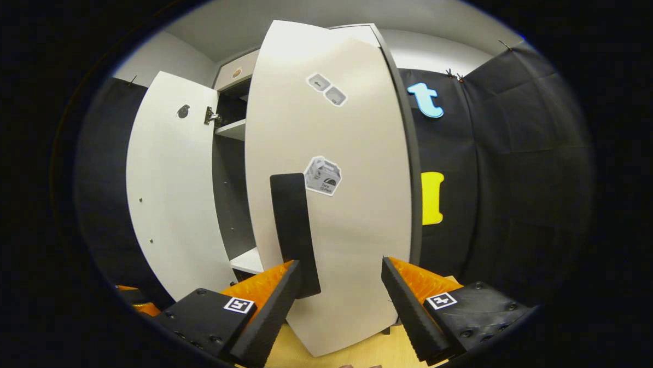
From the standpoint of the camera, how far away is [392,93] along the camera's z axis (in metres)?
0.275

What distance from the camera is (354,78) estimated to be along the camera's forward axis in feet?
0.899

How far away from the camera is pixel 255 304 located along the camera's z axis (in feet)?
0.232

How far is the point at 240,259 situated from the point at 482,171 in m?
1.275

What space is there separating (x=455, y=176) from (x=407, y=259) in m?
0.817

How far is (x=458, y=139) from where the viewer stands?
791 millimetres

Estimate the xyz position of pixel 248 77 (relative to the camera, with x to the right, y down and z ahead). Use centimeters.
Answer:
(-22.7, -34.1, 37.6)

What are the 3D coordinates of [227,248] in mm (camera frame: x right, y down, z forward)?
(-303, 223, 440)

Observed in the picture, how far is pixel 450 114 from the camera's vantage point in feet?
2.610

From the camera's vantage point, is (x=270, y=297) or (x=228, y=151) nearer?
(x=270, y=297)

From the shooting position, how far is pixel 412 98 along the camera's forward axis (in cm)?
83.6

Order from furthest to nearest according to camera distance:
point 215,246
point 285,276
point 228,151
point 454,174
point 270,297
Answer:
1. point 454,174
2. point 228,151
3. point 215,246
4. point 285,276
5. point 270,297

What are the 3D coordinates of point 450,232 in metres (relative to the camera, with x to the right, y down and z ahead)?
(0.737, 0.331, 0.817)

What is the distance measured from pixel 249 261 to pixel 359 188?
43.6cm

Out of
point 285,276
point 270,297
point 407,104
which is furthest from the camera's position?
point 407,104

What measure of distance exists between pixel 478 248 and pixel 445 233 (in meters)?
0.293

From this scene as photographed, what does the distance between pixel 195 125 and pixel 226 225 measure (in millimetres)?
338

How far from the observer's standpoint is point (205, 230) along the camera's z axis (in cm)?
36.6

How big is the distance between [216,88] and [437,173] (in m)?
1.085

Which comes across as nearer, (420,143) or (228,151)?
(228,151)

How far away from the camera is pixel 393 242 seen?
0.280 meters

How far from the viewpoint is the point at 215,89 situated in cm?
39.1

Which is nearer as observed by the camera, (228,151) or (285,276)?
(285,276)
